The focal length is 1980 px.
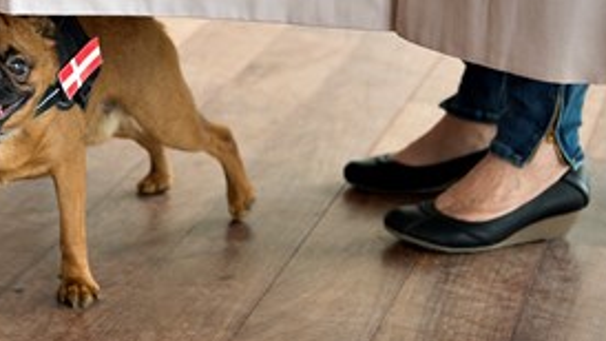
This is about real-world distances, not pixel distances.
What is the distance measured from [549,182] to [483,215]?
97 millimetres

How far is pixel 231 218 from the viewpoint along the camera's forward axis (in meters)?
2.39

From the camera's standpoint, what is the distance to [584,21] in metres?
1.64

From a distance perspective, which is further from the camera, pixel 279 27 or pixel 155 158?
pixel 279 27

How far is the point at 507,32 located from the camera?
65.9 inches

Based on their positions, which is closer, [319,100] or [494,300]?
[494,300]

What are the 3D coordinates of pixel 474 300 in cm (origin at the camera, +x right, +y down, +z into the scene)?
(19, 14, 217)

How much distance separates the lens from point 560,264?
2.29 meters

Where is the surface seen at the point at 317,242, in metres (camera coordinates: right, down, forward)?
(0.02, 0.08, 2.33)

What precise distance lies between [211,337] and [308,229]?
1.17 ft

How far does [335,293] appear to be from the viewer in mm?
2175

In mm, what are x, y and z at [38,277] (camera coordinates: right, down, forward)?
(-292, 118, 2181)

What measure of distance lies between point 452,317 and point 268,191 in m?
0.44

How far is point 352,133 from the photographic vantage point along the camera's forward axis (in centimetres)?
272

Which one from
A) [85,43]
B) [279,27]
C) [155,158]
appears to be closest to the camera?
[85,43]

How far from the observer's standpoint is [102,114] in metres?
2.18

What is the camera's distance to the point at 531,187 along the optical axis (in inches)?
91.3

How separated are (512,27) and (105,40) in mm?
590

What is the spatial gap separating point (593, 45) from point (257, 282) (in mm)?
665

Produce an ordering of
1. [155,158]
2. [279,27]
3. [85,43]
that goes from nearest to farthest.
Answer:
[85,43], [155,158], [279,27]

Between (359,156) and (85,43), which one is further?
(359,156)

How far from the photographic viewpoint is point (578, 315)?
2.15 m

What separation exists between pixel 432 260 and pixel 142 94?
388mm
